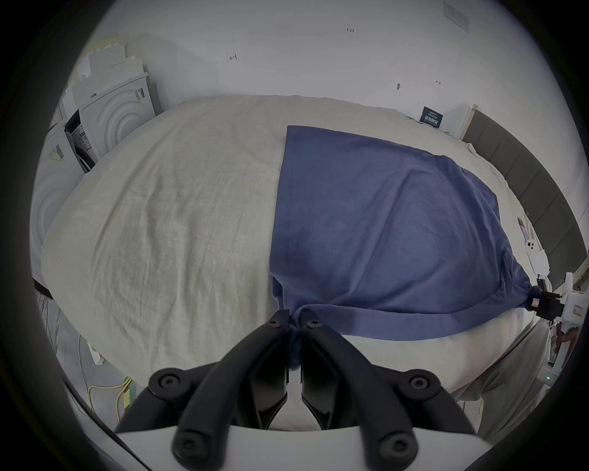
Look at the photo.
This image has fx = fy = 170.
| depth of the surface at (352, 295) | 17.0 centimetres |
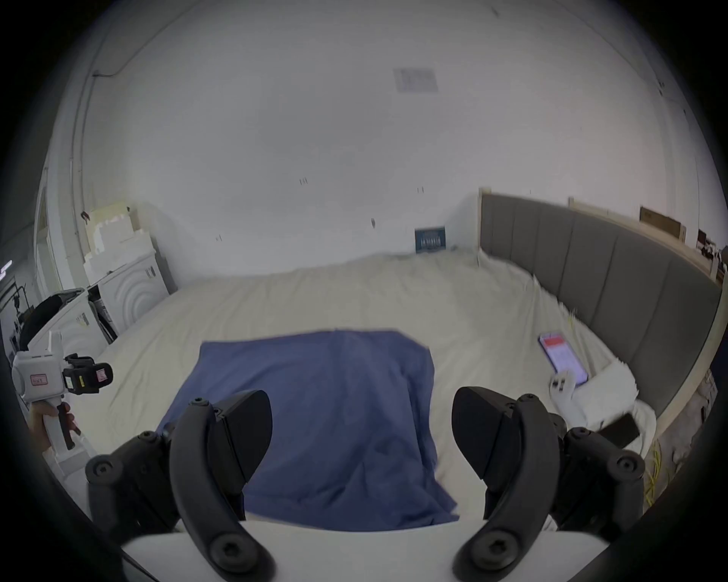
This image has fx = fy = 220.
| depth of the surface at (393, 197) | 105.3 centimetres |
